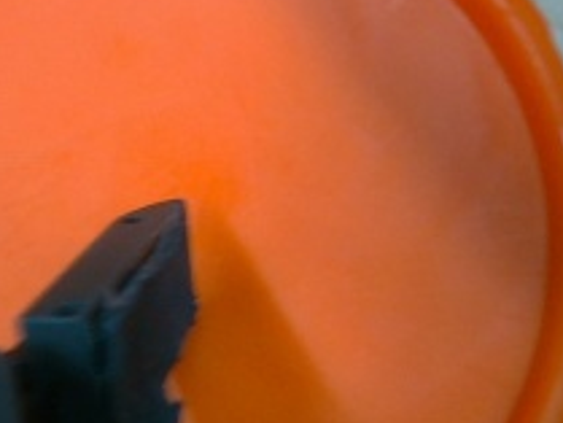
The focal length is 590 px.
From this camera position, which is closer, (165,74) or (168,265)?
(168,265)

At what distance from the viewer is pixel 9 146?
0.107 meters

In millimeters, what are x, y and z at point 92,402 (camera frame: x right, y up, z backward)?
(-20, -20, -65)

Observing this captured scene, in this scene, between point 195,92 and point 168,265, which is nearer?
point 168,265

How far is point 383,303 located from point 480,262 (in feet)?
0.053

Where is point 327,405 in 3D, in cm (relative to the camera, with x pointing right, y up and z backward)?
(0.7, -2.8, -8.5)

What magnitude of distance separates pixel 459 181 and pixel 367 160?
0.050 feet

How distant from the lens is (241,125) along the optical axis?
0.333ft

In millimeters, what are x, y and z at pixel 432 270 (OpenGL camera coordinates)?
(23, -9, -88)

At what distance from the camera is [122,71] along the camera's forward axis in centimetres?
11.1

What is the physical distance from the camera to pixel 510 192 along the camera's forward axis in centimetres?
8.9

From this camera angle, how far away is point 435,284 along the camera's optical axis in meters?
0.087

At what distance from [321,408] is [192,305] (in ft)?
0.080

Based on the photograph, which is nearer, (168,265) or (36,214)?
(168,265)

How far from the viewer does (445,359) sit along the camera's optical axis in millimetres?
84

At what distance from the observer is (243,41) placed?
0.355 ft

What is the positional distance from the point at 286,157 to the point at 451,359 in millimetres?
41

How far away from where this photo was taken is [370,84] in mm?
99

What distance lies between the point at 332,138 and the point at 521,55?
0.034m

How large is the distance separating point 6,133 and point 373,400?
0.078 m

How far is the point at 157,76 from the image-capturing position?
10.9 centimetres
